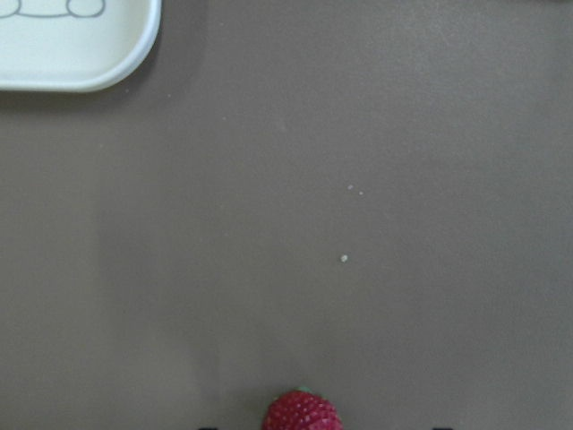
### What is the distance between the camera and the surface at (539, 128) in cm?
16.3 cm

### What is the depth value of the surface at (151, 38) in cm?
17.4 cm

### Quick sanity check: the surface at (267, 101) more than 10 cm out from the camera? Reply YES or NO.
YES

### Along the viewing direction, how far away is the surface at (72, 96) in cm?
18.5 cm

